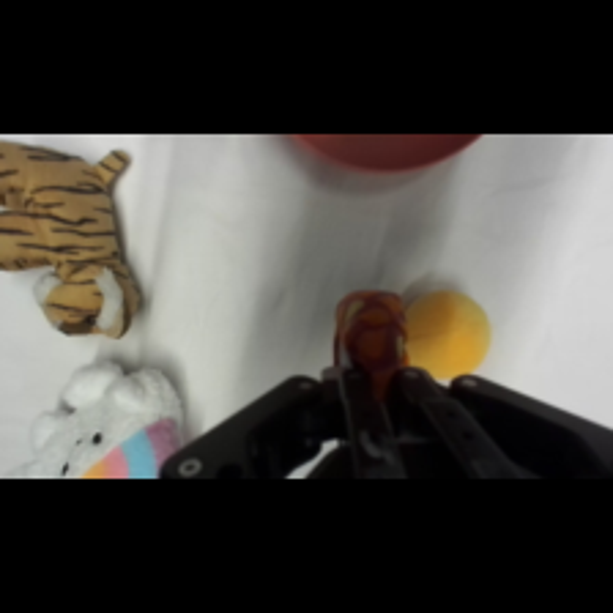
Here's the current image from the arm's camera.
Prompt: distance from camera to the tiger plush? (Use "not visible" if it's out of view.)
Response: Estimated at 21.7cm.

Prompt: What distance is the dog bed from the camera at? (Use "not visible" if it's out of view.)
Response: not visible

Prompt: What is the distance between the camera and point (45, 433)?
Response: 26.4cm, roughly.

